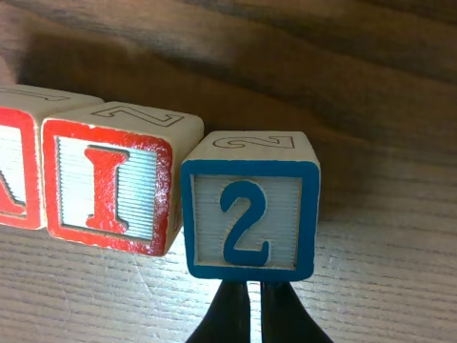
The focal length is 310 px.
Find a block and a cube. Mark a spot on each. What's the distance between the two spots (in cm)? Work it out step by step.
Block: at (251, 170), depth ≈ 6.6 cm
Cube: at (118, 144), depth ≈ 6.5 cm
Offset in the image plane ≈ 2.9 cm
Depth offset = 6.6 - 6.5 = 0.1 cm
Straight-line distance = √(offset in the image plane² + depth offset²) = √(2.9² + 0.1²) = 2.9 cm
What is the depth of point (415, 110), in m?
0.087
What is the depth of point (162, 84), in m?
0.090
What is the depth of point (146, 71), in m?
0.090
